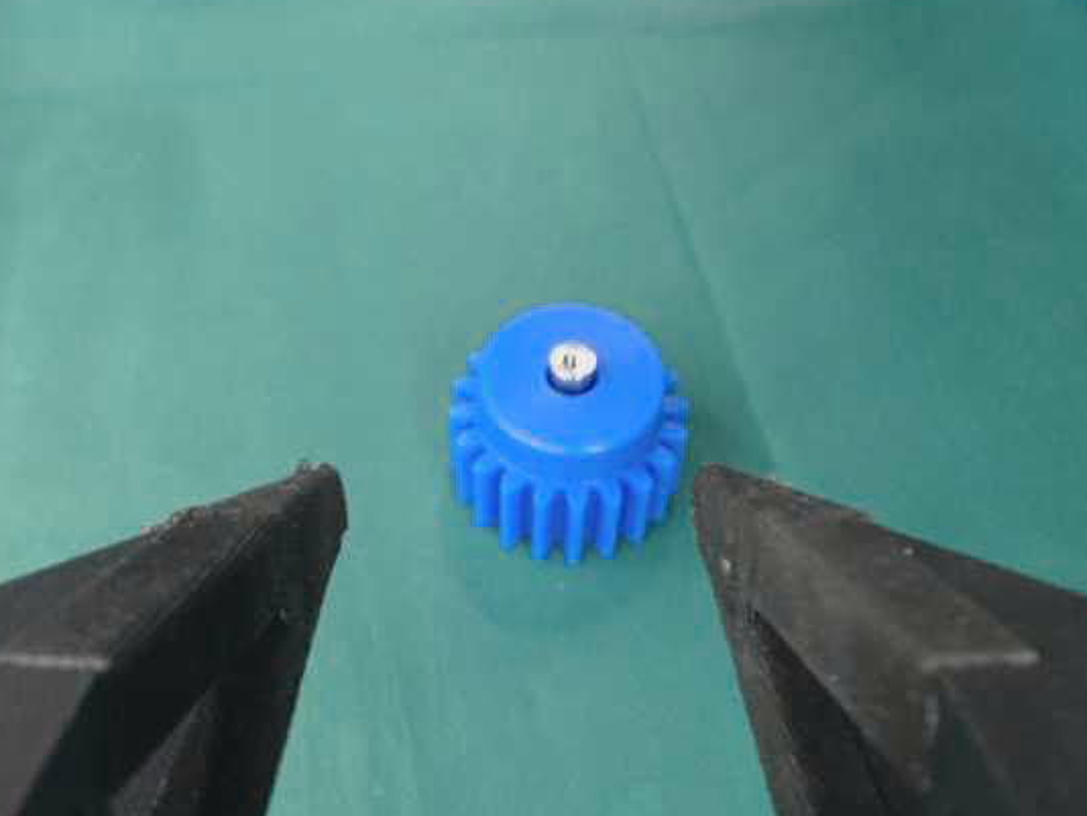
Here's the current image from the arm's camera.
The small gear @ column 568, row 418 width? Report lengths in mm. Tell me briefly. Roughly 62 millimeters.
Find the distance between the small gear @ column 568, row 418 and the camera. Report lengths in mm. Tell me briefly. Roughly 334 millimeters.
